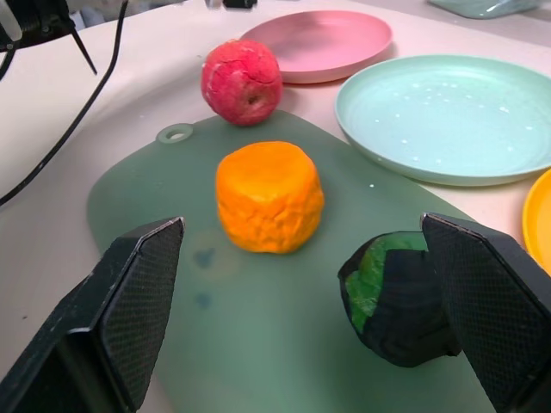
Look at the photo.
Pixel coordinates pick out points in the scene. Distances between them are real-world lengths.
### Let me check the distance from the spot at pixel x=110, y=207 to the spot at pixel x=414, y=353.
roughly 0.237 m

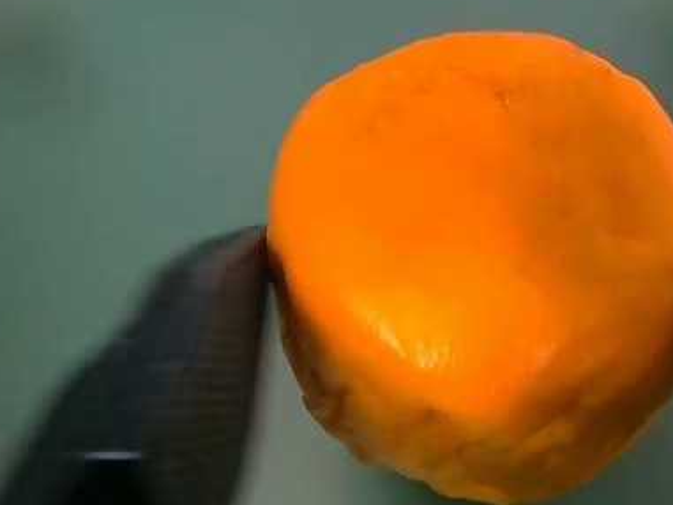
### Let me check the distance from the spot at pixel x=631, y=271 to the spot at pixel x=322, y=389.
roughly 0.042 m

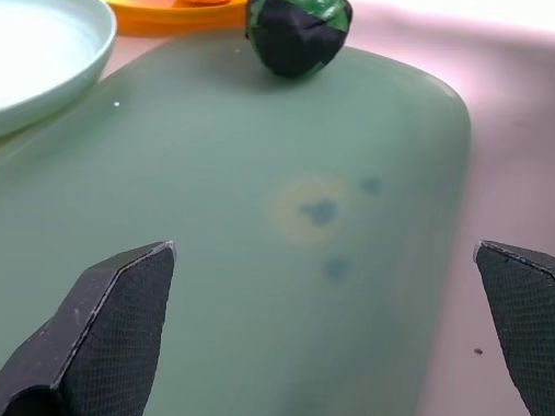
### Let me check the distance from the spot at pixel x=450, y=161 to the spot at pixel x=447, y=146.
roughly 0.013 m

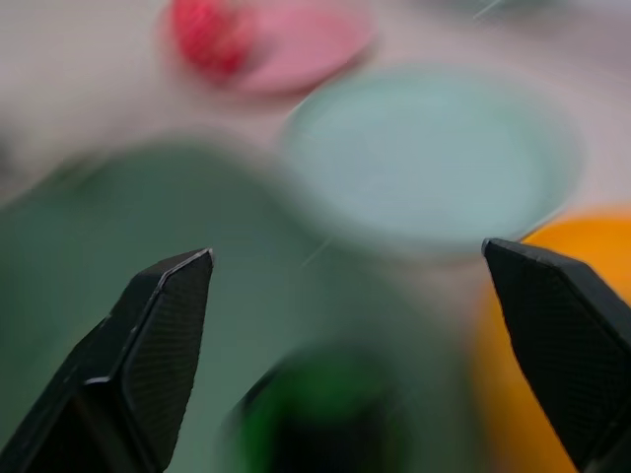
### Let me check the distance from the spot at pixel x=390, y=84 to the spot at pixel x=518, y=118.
roughly 0.107 m

